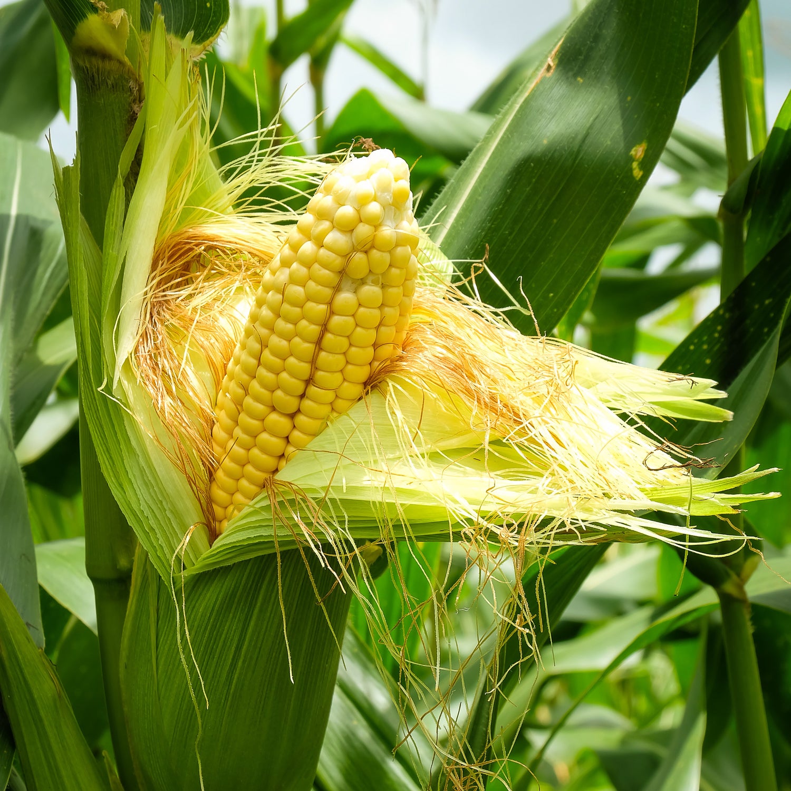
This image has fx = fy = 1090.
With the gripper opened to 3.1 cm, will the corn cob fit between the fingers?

nope

